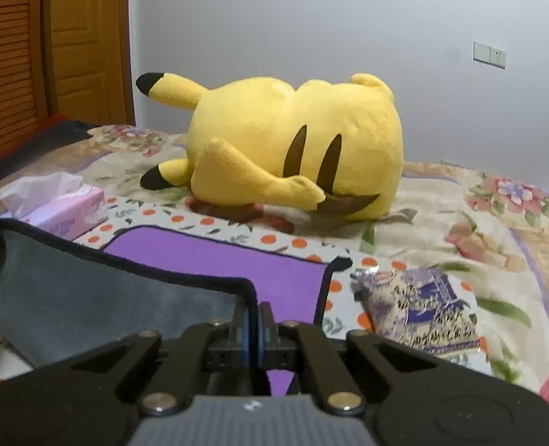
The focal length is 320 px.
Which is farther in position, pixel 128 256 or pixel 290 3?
pixel 290 3

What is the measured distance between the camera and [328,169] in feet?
1.505

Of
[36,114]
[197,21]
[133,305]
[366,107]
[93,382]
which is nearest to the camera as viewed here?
[93,382]

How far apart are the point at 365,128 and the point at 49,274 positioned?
0.422 metres

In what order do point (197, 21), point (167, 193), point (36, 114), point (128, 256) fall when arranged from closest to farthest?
1. point (128, 256)
2. point (167, 193)
3. point (36, 114)
4. point (197, 21)

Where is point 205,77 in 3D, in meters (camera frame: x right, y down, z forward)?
(-0.371, -0.814, 1.600)

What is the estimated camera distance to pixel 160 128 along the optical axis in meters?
1.833

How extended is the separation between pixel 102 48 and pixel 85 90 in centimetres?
28.3

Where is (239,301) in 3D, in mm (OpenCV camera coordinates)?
(-17, 38, 150)

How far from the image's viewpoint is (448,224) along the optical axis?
52.1 centimetres

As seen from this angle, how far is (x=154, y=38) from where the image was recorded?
156.7 centimetres

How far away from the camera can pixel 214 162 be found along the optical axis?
0.433m

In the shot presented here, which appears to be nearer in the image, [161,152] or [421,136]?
[161,152]

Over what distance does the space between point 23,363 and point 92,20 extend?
1.819 m

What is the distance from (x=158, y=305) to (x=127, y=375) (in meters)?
0.105

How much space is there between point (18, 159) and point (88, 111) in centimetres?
100.3

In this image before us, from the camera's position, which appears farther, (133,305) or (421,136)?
(421,136)

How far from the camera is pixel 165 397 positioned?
5.4cm

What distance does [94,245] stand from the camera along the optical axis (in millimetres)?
391

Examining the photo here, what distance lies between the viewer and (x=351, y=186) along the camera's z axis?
1.501 ft

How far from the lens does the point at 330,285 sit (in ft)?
1.150

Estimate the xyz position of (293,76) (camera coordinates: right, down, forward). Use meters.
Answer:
(0.100, -0.731, 1.452)

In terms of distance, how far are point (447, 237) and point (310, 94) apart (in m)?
0.333
